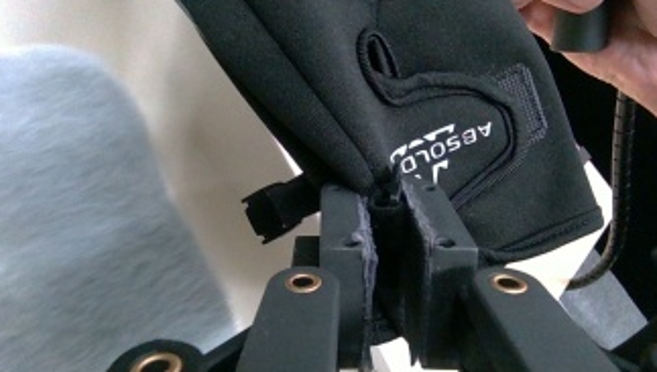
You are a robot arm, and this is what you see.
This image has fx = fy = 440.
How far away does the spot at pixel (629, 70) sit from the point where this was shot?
19.5 centimeters.
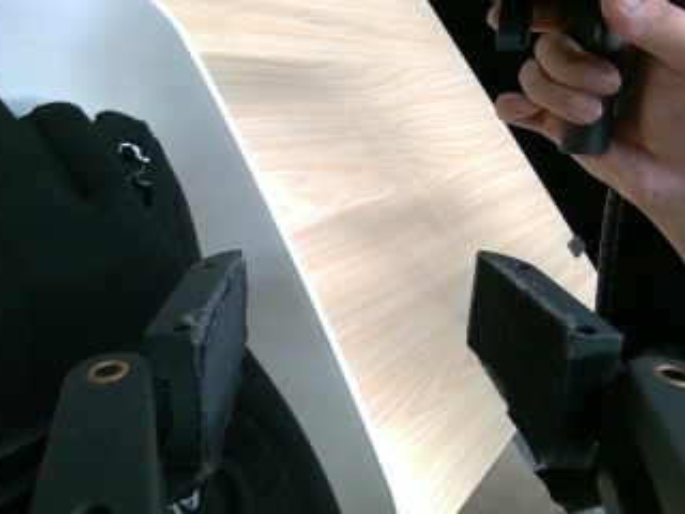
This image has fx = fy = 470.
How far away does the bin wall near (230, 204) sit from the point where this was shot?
20.6 centimeters.
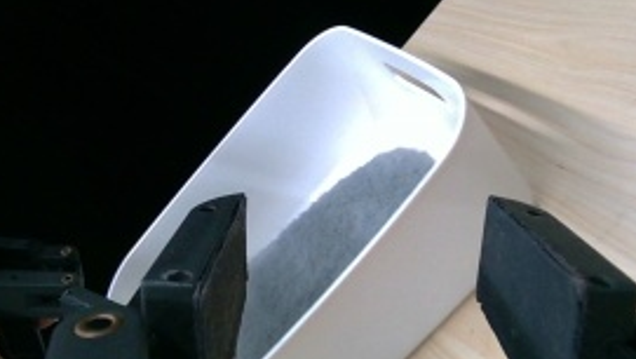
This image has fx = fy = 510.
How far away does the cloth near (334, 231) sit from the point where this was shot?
30.0 centimeters.
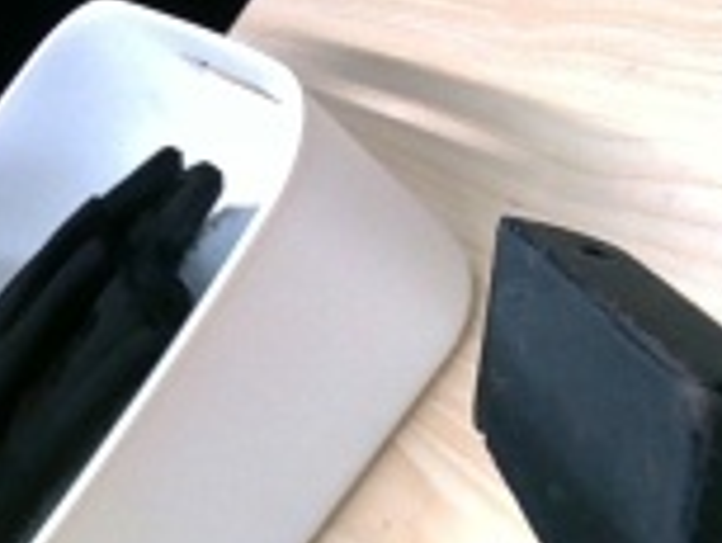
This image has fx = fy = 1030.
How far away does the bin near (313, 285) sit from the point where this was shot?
27.0 centimeters.
